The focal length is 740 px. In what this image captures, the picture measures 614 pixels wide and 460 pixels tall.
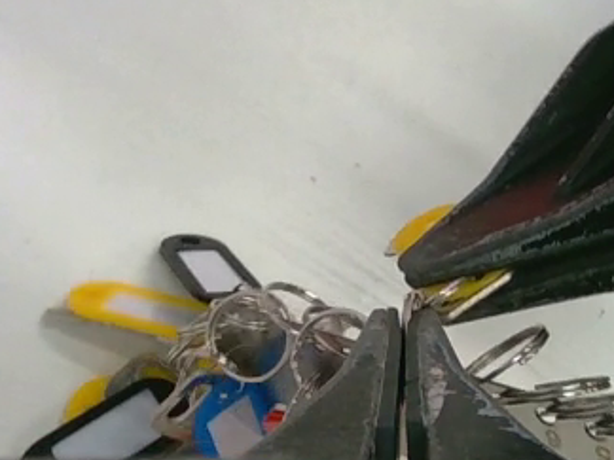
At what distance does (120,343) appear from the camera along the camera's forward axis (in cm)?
23.5

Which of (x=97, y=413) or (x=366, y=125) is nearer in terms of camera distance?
(x=97, y=413)

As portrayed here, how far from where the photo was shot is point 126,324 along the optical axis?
232 millimetres

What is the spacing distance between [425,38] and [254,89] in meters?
0.093

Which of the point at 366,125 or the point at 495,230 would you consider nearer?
the point at 495,230

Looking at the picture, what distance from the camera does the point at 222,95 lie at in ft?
0.959

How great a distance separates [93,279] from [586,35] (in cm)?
28.2

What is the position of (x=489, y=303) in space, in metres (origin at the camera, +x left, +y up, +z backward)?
(-0.038, -0.015, -0.151)

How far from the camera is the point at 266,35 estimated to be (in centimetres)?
31.4

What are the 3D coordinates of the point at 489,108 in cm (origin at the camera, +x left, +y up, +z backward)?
(-8.4, 5.5, -33.0)

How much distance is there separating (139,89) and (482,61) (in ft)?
0.523

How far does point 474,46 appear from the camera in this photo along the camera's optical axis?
0.348 metres

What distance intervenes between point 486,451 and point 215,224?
0.195m

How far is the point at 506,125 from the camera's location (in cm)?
32.9

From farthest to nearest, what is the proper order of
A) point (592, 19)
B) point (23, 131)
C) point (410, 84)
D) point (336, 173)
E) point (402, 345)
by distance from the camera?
point (592, 19)
point (410, 84)
point (336, 173)
point (23, 131)
point (402, 345)

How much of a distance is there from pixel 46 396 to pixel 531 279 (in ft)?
0.478

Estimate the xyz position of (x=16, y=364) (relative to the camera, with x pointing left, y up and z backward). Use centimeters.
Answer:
(8.2, -3.9, -22.5)

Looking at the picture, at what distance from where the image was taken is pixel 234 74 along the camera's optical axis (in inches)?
11.75

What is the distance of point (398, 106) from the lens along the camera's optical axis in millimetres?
314

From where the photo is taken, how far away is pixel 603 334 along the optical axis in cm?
28.6

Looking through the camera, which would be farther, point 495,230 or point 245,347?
point 245,347

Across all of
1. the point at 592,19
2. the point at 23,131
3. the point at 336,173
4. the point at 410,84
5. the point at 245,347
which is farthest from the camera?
the point at 592,19

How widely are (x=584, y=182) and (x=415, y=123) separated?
0.172 m
